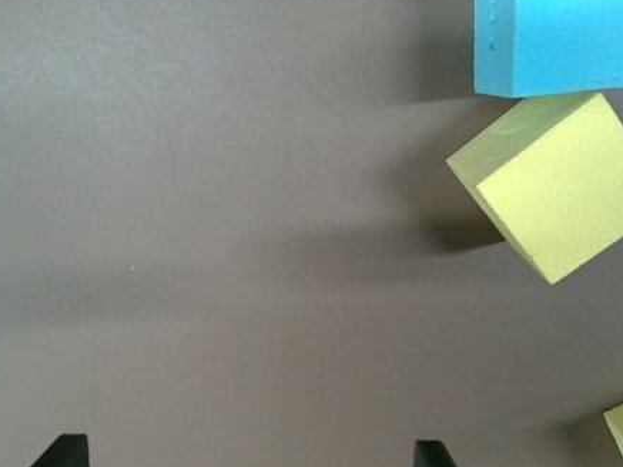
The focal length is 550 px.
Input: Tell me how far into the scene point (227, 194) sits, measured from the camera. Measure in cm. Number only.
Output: 30.7
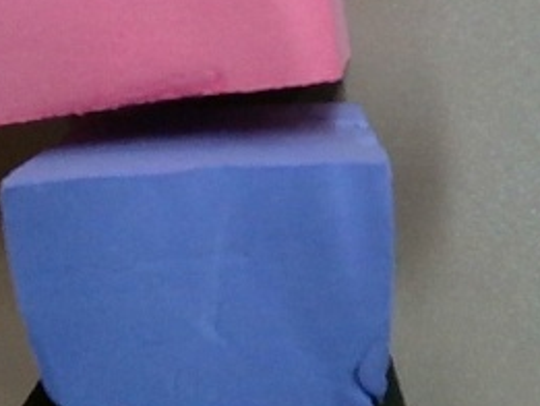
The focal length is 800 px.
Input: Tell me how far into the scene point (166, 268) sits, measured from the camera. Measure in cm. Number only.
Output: 12.3
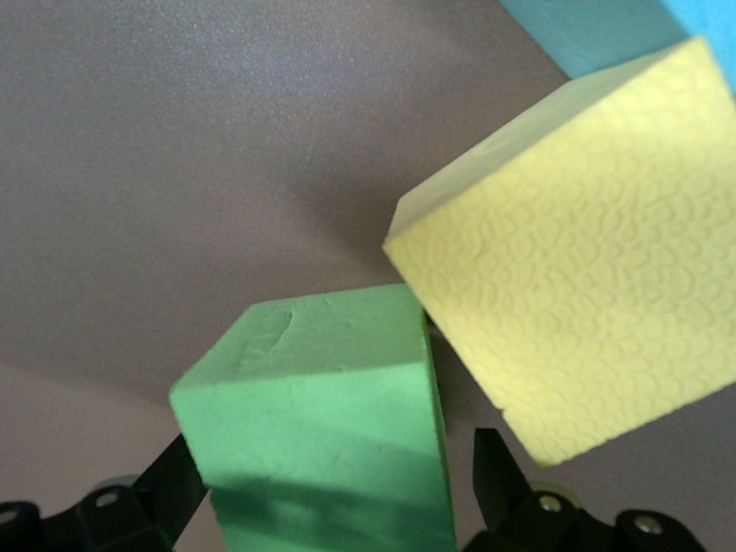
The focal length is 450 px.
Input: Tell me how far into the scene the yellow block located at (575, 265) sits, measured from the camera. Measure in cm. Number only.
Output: 8.0
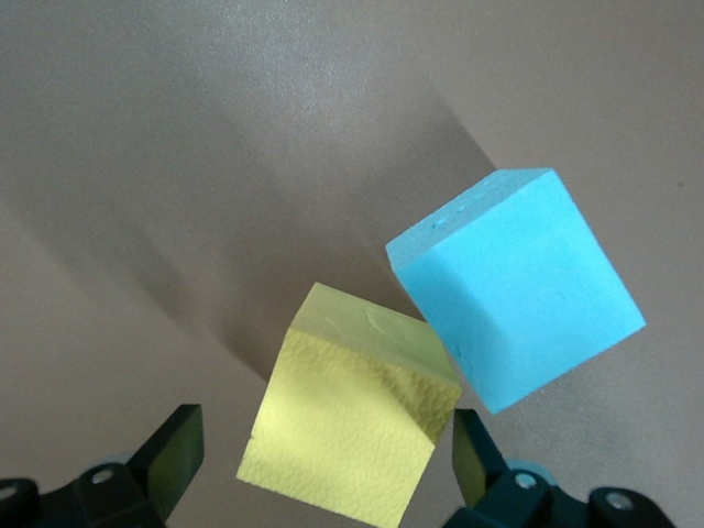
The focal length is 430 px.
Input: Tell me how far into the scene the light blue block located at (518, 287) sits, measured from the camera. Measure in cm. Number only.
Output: 13.1
